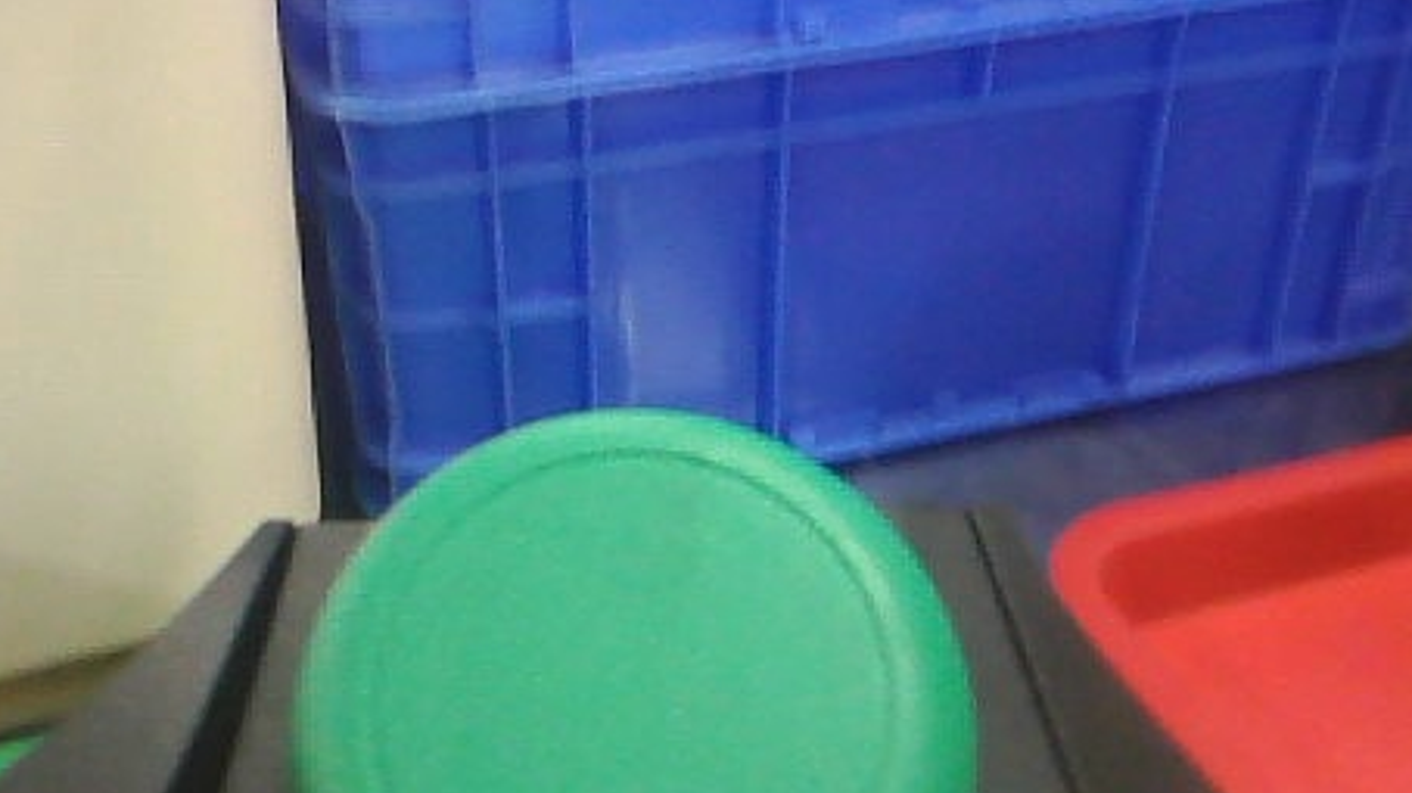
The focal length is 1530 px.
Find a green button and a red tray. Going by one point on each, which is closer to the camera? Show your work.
Green button: at (636, 732), depth ≈ 7.7 cm
Red tray: at (1394, 639), depth ≈ 46.1 cm
Depths: 7.7 < 46.1
Answer: green button
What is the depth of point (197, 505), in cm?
44.5
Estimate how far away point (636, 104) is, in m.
0.46
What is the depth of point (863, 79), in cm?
47.5
